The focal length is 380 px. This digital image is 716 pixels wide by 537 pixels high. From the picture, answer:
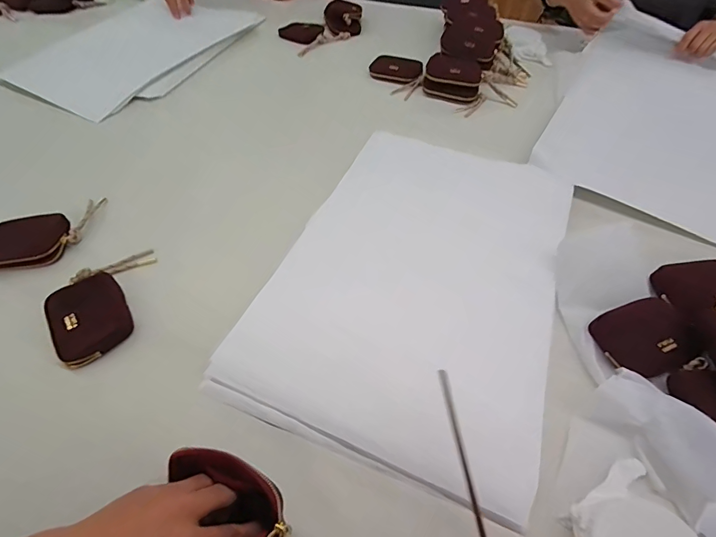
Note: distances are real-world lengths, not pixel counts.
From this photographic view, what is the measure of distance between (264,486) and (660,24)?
123.6 centimetres

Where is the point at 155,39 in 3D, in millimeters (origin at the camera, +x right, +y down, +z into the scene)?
(-659, -746, 1225)

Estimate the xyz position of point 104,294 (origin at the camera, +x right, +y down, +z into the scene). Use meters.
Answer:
(-0.326, 0.033, 0.485)

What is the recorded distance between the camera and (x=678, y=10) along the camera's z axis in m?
0.957

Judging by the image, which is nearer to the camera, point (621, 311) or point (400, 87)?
point (621, 311)

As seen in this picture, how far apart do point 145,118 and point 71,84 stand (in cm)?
46.6

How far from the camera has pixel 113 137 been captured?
83.1 cm

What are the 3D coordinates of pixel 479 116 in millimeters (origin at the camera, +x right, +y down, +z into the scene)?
(252, -315, 780)

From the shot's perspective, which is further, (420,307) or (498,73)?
(498,73)

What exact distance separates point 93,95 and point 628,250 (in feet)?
4.695

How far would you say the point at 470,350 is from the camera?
49.0 cm

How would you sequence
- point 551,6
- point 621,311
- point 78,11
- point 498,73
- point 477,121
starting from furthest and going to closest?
point 78,11 → point 551,6 → point 498,73 → point 477,121 → point 621,311

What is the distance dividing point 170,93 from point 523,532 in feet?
3.204

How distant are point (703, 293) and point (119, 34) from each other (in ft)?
4.904

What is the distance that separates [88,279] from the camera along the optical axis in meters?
0.496

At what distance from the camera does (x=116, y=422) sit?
1.318 metres

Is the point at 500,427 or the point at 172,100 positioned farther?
the point at 172,100

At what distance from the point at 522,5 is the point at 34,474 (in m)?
3.106

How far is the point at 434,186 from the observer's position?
69.8 cm

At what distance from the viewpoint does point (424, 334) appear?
518mm

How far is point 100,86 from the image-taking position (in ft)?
3.813

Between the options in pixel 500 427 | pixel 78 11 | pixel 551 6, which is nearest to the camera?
pixel 500 427

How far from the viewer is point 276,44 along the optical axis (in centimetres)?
97.1
